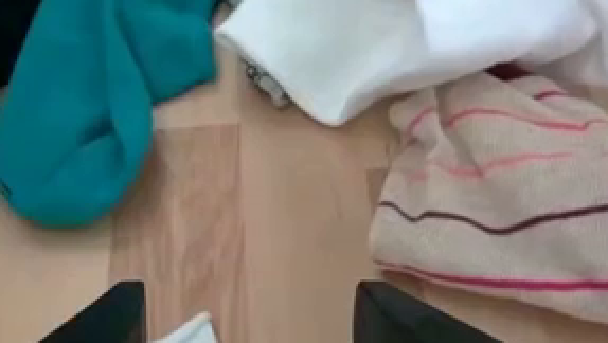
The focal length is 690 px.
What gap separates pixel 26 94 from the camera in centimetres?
24.3

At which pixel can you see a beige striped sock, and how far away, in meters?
(517, 206), 0.220 meters

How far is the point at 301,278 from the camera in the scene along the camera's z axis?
0.22 meters

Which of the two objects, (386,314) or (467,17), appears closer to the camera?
(386,314)

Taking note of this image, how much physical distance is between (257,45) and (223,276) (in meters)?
0.09

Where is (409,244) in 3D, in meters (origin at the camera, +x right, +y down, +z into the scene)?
(0.030, 0.022, 0.212)

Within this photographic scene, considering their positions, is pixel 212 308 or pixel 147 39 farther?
pixel 147 39

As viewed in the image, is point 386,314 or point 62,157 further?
point 62,157

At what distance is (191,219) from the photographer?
236 mm

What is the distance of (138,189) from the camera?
243mm

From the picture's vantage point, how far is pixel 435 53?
226 millimetres

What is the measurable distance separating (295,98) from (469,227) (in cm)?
8.2

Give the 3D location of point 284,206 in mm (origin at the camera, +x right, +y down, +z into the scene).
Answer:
(-7, 12, 240)

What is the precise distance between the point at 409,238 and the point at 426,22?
0.230ft

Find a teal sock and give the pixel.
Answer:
[94, 66]

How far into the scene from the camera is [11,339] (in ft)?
0.67

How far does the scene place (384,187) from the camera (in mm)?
229

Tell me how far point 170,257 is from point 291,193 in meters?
0.05

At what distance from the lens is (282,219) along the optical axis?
9.34 inches
